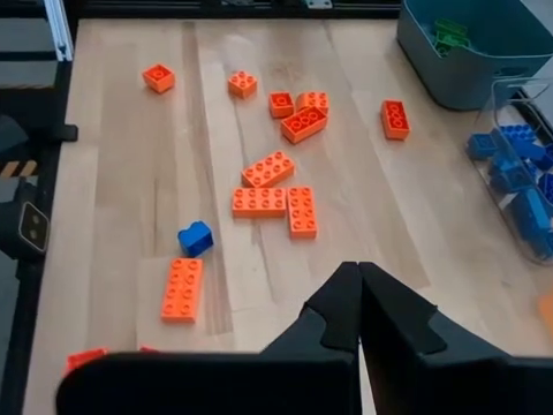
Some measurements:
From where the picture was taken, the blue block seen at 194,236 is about 41 centimetres away.
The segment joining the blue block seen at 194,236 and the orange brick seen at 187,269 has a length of 4 centimetres.
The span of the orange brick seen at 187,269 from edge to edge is 3 centimetres.
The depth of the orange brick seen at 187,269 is 40 centimetres.
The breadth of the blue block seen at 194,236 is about 3 centimetres.
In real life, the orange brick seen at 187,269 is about 7 centimetres long.
